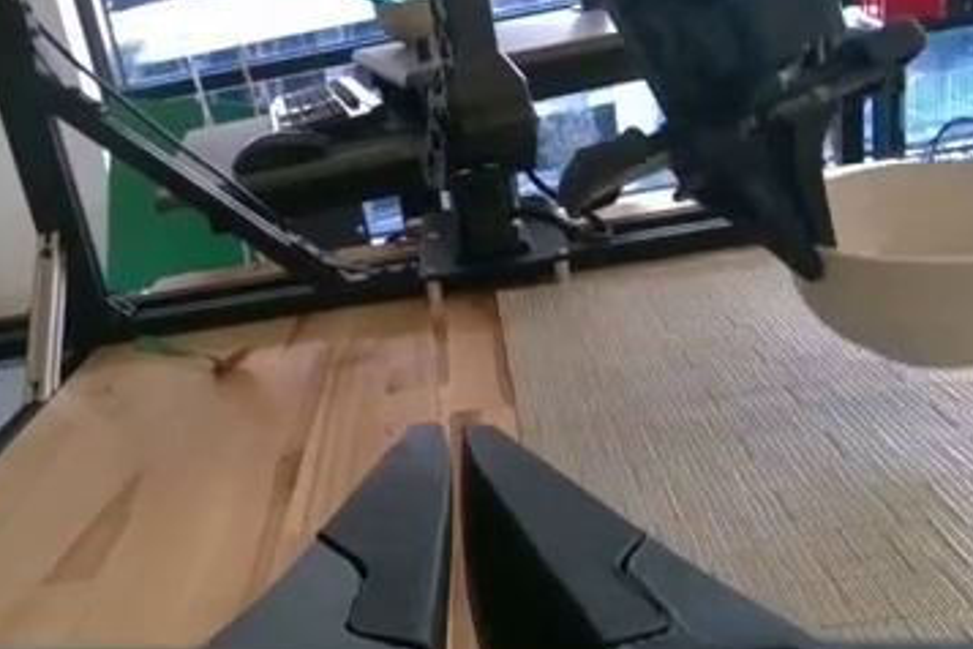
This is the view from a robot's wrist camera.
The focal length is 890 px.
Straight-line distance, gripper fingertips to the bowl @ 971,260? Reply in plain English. The bowl @ 971,260 sits 35.3 cm from the gripper's fingertips.
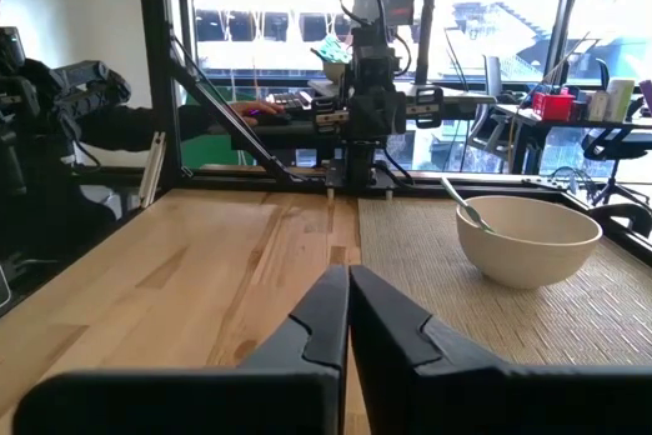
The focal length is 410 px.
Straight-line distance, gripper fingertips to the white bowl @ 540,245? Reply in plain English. The white bowl @ 540,245 sits 36.5 cm from the gripper's fingertips.
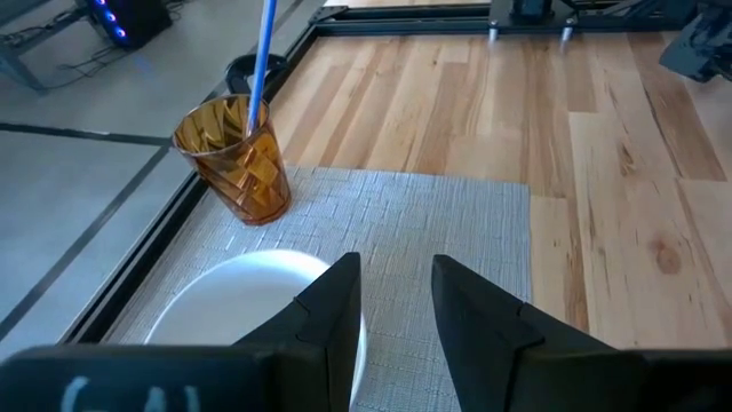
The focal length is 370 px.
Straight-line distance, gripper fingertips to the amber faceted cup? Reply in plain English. The amber faceted cup sits 26.0 cm from the gripper's fingertips.
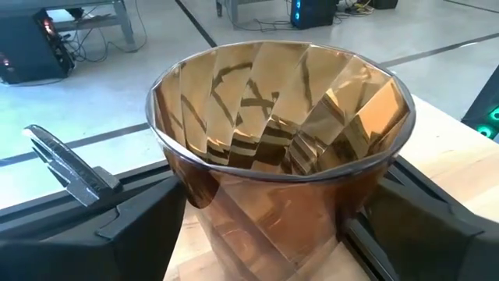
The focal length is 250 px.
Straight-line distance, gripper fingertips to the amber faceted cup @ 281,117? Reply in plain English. The amber faceted cup sits 5.6 cm from the gripper's fingertips.
